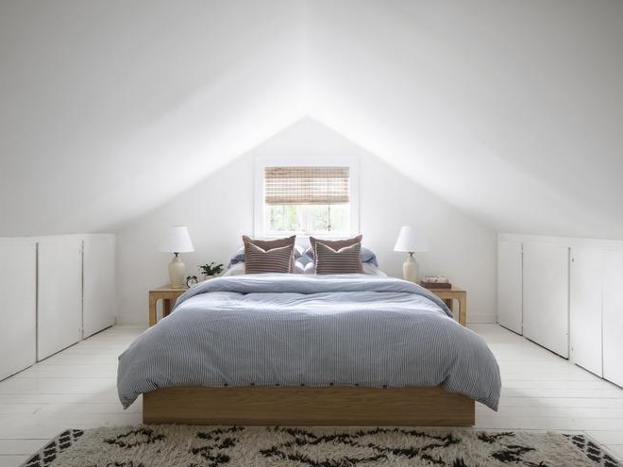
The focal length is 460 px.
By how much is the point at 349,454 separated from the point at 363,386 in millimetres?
334

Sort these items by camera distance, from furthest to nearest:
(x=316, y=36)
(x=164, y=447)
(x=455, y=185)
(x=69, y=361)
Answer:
(x=455, y=185) > (x=69, y=361) > (x=316, y=36) > (x=164, y=447)

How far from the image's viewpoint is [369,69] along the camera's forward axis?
9.44ft

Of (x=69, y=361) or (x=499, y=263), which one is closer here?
(x=69, y=361)

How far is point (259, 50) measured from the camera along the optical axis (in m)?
2.80

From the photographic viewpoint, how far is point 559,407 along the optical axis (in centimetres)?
263

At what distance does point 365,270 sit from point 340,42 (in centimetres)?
214

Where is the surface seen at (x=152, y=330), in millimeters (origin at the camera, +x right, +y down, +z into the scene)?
(-824, 503, 2383)

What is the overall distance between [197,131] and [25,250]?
1.50m

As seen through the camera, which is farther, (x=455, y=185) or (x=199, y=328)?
(x=455, y=185)

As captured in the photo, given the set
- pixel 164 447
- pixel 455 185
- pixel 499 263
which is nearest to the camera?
pixel 164 447

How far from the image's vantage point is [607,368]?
10.1ft

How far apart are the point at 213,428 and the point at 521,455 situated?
4.60ft

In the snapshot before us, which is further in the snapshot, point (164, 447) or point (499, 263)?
point (499, 263)

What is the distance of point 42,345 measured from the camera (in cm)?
350

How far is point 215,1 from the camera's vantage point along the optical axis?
6.64 feet

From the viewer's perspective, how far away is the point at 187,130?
3.26 metres

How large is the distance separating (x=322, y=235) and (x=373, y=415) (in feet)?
9.51

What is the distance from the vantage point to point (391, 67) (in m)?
2.67

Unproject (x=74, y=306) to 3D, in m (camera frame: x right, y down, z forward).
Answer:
(-2.07, 0.63, 3.99)

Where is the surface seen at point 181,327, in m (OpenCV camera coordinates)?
(-0.65, 0.48, 2.32)

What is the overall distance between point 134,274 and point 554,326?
4027 millimetres

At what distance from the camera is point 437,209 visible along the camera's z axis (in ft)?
16.4
